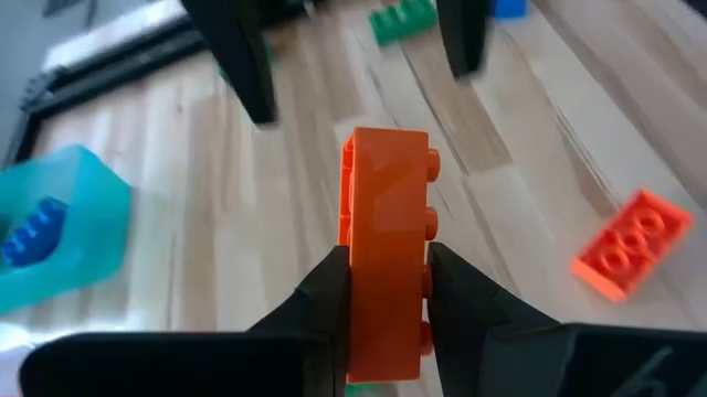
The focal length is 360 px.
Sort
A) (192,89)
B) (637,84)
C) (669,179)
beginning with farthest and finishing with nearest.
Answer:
(192,89)
(637,84)
(669,179)

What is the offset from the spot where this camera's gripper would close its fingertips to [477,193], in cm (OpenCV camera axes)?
(8.2, -2.5, 16.0)

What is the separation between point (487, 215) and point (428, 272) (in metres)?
0.186

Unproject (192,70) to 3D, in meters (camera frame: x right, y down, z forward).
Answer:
(-0.208, -0.168, 0.452)

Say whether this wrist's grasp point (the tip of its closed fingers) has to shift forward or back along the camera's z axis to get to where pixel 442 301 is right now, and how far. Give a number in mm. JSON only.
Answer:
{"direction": "back", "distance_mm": 28}

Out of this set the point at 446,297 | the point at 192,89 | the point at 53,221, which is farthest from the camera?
the point at 192,89

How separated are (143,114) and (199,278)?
10.03 inches

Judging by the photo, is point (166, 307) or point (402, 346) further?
point (166, 307)

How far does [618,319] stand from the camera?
21.0 cm

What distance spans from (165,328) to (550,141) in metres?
0.343

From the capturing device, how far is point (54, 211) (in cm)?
33.6

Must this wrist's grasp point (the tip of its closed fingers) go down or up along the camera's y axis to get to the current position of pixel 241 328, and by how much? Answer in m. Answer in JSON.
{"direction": "down", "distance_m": 0.079}

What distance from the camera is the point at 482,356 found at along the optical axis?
64 millimetres

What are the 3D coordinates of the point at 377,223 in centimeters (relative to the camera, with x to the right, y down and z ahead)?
(0.5, 0.5, 9.1)

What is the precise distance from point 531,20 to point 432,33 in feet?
0.299

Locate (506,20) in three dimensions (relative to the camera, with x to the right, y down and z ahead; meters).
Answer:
(0.143, -0.173, 0.337)

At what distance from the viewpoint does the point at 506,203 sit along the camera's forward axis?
0.260 meters

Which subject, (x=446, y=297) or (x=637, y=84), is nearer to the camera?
(x=446, y=297)

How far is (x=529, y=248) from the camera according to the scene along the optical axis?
0.242m

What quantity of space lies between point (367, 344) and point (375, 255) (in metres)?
0.023

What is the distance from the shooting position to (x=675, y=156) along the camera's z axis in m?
0.240

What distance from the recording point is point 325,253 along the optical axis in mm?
284

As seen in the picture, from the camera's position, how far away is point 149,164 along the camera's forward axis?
1.292 feet

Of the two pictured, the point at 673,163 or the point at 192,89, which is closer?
the point at 673,163

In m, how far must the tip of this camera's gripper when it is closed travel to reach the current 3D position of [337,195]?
0.198

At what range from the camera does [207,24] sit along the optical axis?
0.099 meters

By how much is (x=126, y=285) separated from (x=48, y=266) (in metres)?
0.062
